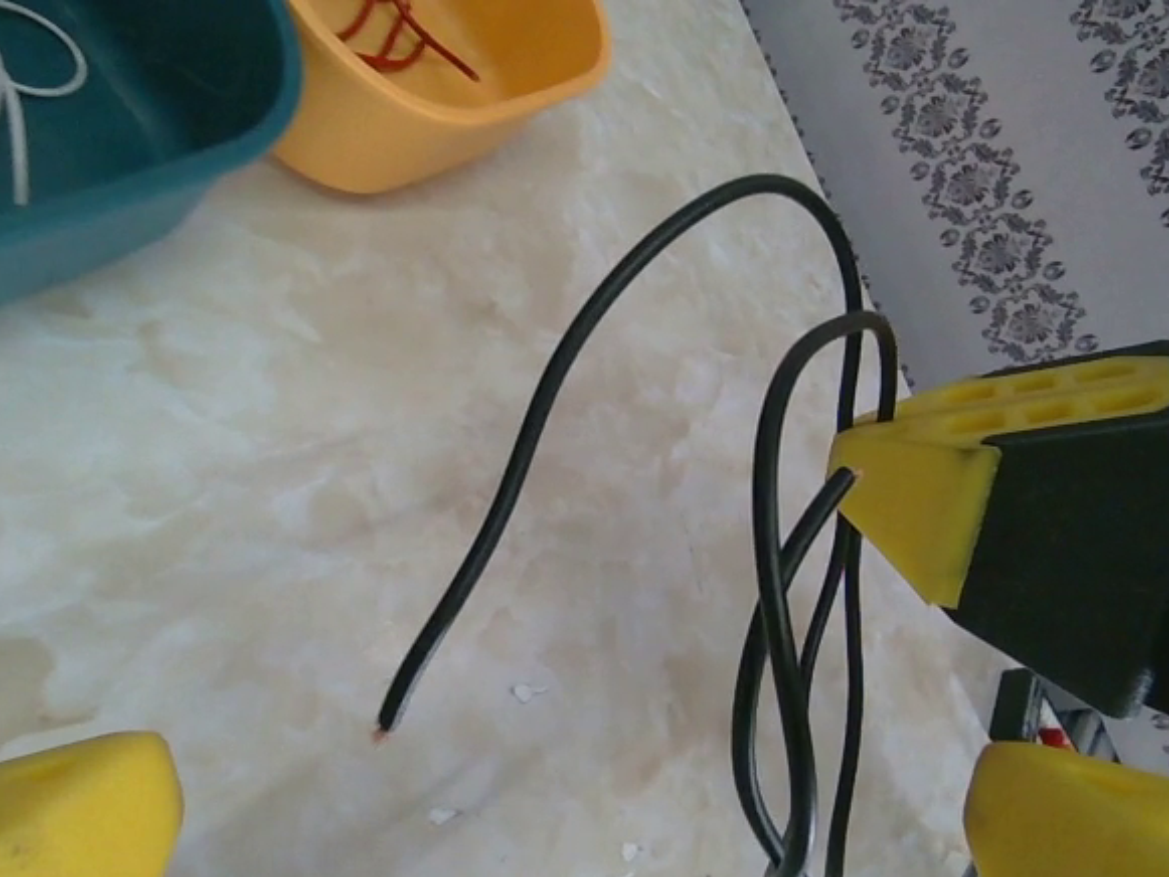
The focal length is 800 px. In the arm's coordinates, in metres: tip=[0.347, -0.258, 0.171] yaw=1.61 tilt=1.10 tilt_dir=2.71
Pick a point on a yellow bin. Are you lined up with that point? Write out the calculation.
Yellow bin: at (371, 131)
Where the gripper would land if lowered straight down: (165, 829)
Gap right in the image ≈ 0.002 m
Gap up in the image ≈ 0.203 m
Image right, in the arm's axes = (cos(yaw), sin(yaw)) = (cos(1.61), sin(1.61)) = (-0.039, 0.999)
Image up, in the arm's axes = (-sin(yaw), cos(yaw)) = (-0.999, -0.039)
Move = gap right × image right + gap up × image up = 0.002 × (-0.039, 0.999) + 0.203 × (-0.999, -0.039) = (-0.203, -0.006) m
Target = tip + move = (0.347, -0.258) + (-0.203, -0.006) = (0.144, -0.264) m
Length of the move = √((-0.203)² + (-0.006)²) = 0.203 m
Lined up (within 0.02 m)? 0.203 ≥ 0.02, so no
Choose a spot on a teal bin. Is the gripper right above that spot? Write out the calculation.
Teal bin: at (188, 95)
Where the gripper would land if lowered straight down: (165, 829)
Gap right in the image ≈ -0.047 m, ignoring height (the point only appears right of the landing spot because of the viewpoint)
Gap up in the image ≈ 0.203 m
Image right, in the arm's axes = (cos(yaw), sin(yaw)) = (cos(1.61), sin(1.61)) = (-0.039, 0.999)
Image up, in the arm's axes = (-sin(yaw), cos(yaw)) = (-0.999, -0.039)
Move = gap right × image right + gap up × image up = -0.047 × (-0.039, 0.999) + 0.203 × (-0.999, -0.039) = (-0.201, -0.055) m
Target = tip + move = (0.347, -0.258) + (-0.201, -0.055) = (0.146, -0.313) m
Length of the move = √((-0.201)² + (-0.055)²) = 0.208 m
Lined up (within 0.02 m)? 0.208 ≥ 0.02, so no
